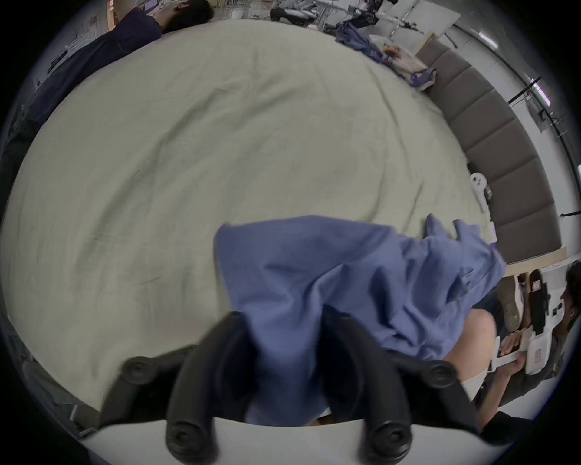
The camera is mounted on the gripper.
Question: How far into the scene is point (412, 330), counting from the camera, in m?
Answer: 0.121

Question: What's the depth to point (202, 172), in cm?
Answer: 12.3

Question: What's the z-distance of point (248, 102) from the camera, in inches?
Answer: 6.1

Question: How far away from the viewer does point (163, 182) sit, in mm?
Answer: 111

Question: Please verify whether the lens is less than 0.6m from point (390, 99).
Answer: yes

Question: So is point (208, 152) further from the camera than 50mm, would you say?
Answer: yes

